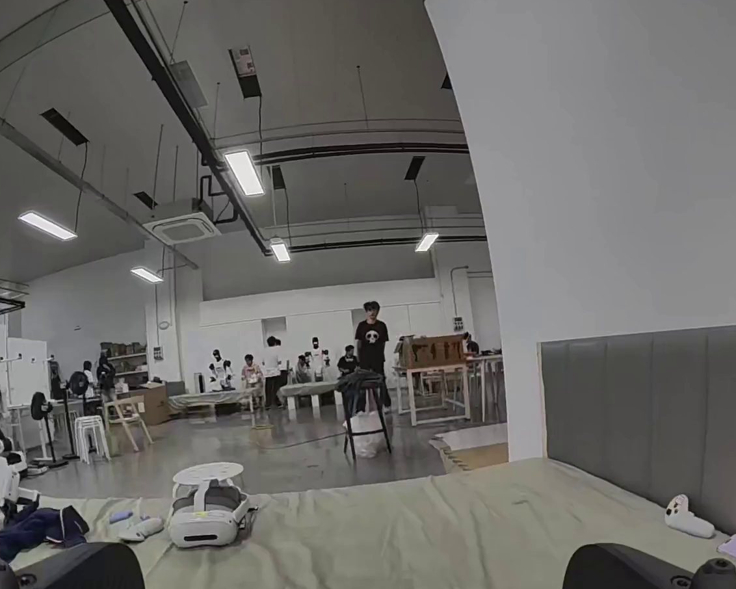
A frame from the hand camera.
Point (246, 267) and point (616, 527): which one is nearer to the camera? Point (616, 527)
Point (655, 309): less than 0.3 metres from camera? No
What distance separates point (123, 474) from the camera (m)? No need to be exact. 2.77 metres
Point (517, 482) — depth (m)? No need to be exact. 0.86 metres
